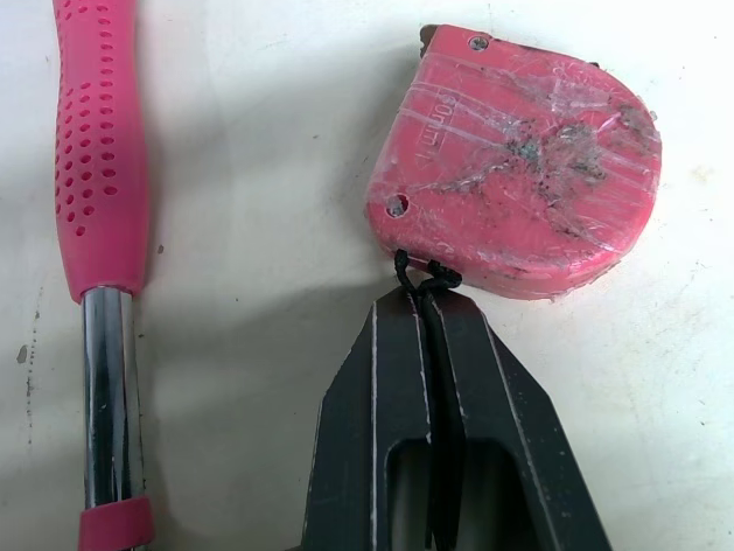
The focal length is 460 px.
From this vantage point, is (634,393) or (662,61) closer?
(634,393)

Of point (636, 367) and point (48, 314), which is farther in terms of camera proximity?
point (48, 314)

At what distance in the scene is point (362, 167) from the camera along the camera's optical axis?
11.8 centimetres

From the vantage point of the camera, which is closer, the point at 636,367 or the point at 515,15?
the point at 636,367

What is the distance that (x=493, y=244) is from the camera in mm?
86

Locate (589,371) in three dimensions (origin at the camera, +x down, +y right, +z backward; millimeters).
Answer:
(20, 46, -95)

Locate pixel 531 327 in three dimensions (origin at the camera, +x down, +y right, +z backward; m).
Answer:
(0.011, 0.035, -0.098)

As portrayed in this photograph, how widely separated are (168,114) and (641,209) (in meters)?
0.124

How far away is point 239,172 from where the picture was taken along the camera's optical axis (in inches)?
4.82

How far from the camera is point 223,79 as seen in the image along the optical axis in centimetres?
13.5

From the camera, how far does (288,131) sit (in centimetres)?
12.5

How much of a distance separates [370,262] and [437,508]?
0.057 meters

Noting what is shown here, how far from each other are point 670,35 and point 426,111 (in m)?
0.078

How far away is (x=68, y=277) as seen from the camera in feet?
0.346

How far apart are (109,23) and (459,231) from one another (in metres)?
0.120

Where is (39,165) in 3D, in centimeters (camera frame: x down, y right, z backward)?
(-3.2, -9.6, -13.4)

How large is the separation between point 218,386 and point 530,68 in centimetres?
9.8

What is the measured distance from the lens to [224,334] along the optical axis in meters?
0.107

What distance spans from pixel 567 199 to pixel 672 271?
34mm

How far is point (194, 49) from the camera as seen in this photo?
14.0 centimetres

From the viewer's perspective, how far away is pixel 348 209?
11.4cm
